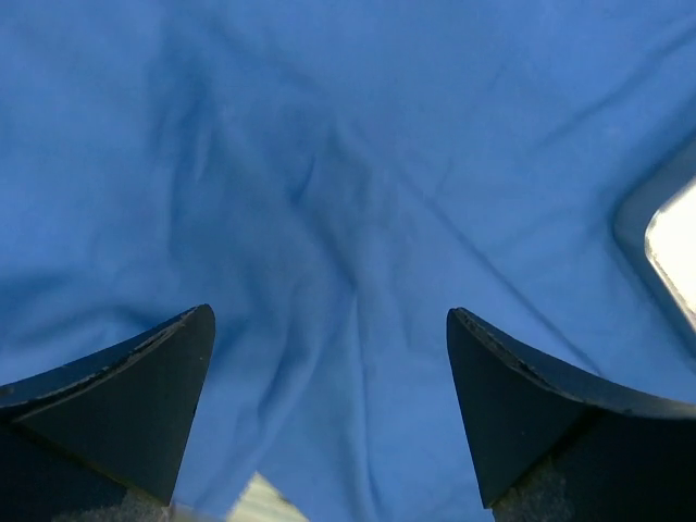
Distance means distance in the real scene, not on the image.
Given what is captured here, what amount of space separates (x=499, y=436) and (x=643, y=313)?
0.325m

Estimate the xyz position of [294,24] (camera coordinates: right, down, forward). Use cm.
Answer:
(-2.8, -12.9, 22.7)

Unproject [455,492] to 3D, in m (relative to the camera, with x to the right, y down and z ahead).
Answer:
(0.104, 0.214, 0.402)

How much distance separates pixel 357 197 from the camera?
0.891ft

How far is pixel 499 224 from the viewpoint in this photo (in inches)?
11.59

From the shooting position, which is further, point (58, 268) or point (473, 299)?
point (473, 299)

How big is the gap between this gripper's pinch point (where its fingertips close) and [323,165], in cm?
13.6

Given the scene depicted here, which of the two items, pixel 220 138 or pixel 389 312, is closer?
pixel 220 138

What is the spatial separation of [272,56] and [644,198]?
0.876ft

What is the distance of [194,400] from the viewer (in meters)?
0.131

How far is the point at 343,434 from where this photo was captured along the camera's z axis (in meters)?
0.350

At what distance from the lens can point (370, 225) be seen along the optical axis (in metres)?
0.281

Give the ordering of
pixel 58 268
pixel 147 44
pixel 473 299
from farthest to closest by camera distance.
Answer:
pixel 473 299
pixel 58 268
pixel 147 44

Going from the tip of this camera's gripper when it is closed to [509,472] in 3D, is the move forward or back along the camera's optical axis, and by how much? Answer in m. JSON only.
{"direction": "back", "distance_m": 0.056}

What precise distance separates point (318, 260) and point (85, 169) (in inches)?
5.76

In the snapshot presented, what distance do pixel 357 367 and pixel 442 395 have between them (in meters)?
0.080

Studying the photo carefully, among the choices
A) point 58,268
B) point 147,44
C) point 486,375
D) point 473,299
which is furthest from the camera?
point 473,299

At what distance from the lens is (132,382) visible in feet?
0.303

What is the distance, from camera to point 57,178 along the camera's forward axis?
9.47 inches

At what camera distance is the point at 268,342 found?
30.4cm

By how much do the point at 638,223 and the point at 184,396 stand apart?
320mm

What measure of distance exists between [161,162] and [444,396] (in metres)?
0.272

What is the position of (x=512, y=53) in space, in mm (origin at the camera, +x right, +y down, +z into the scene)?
(98, -125, 249)

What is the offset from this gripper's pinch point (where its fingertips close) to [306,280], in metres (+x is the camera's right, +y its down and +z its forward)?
(-0.022, -0.008, 0.140)

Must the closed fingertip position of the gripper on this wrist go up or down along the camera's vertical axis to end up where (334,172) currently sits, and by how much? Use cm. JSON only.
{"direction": "up", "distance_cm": 7.5}

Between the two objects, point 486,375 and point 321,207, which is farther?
point 321,207

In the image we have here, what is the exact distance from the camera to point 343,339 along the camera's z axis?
313mm
